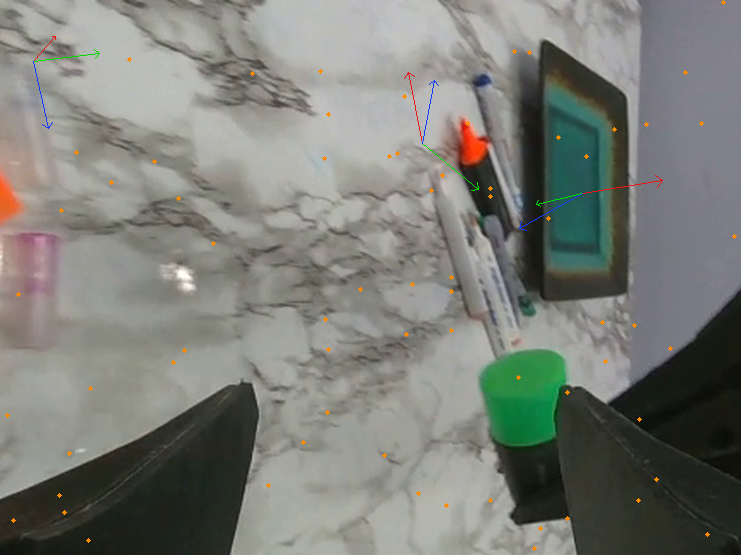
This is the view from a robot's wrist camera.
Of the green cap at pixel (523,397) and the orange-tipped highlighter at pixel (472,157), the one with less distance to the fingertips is the green cap.
